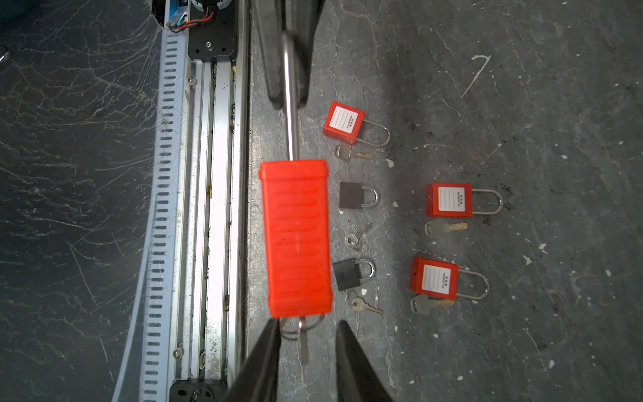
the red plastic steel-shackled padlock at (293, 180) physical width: 0.019 m
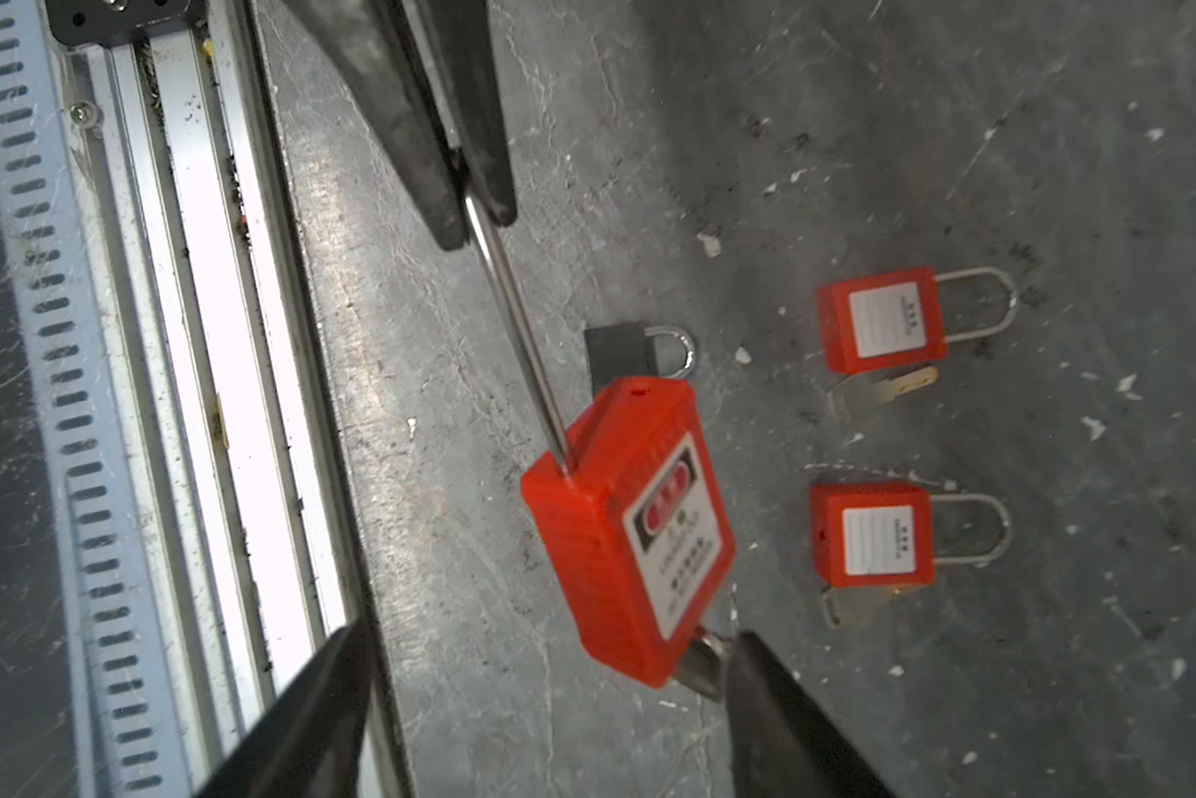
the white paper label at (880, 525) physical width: 0.031 m
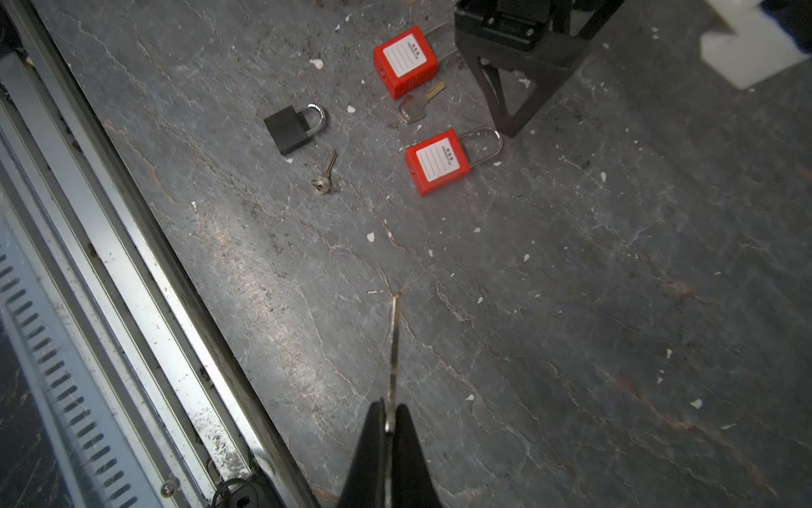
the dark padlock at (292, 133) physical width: 0.033 m
